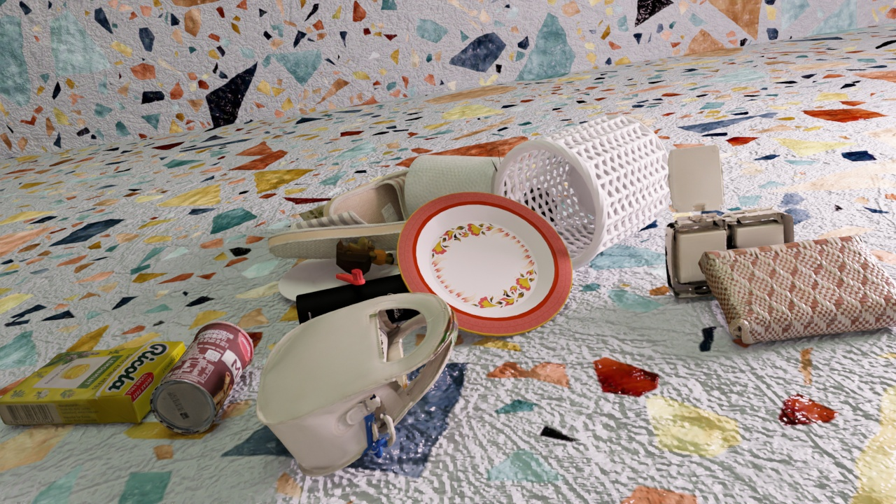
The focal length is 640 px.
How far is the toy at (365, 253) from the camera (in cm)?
94.8
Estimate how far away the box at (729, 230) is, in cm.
79.7
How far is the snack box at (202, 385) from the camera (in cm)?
71.4
